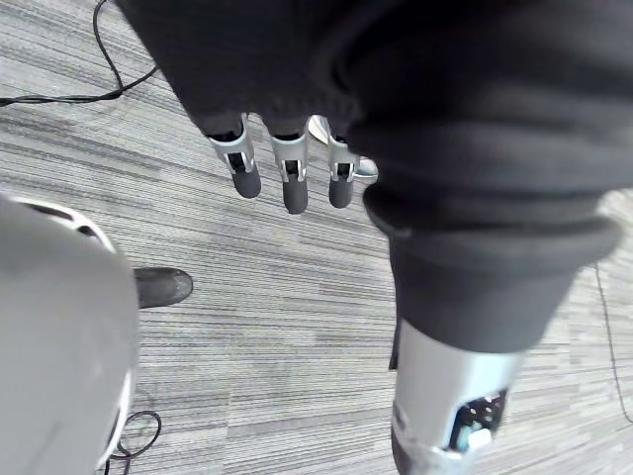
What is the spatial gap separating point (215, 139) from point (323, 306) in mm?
591

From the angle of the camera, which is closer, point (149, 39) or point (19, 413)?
point (149, 39)

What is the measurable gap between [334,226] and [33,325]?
653 mm

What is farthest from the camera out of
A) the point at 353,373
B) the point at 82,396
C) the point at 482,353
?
the point at 353,373

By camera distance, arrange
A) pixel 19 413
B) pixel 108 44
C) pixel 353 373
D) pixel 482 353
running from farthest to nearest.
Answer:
1. pixel 353 373
2. pixel 108 44
3. pixel 19 413
4. pixel 482 353

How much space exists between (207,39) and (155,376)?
59.9 centimetres

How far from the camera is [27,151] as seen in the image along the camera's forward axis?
46.6cm

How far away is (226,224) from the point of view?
0.61m

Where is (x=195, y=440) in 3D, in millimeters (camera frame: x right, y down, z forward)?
(-239, 353, 552)

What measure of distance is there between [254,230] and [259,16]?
0.59m

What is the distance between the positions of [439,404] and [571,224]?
0.05m

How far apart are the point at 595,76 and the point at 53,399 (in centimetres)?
17.3

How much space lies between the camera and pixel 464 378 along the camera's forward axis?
7.4 cm

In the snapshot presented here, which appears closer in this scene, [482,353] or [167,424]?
[482,353]

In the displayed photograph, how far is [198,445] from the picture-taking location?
0.56 m

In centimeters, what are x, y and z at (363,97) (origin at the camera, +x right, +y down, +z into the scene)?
(0.8, -3.3, 6.6)

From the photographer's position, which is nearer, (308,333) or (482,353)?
(482,353)

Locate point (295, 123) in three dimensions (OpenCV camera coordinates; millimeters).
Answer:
(-14, -60, 144)

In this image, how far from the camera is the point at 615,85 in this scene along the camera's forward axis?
0.158 ft

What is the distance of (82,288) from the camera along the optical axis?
0.417 feet

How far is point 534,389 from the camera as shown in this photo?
3.759 feet

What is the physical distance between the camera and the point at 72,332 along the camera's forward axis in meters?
0.12

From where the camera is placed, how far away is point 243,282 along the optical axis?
0.62 m
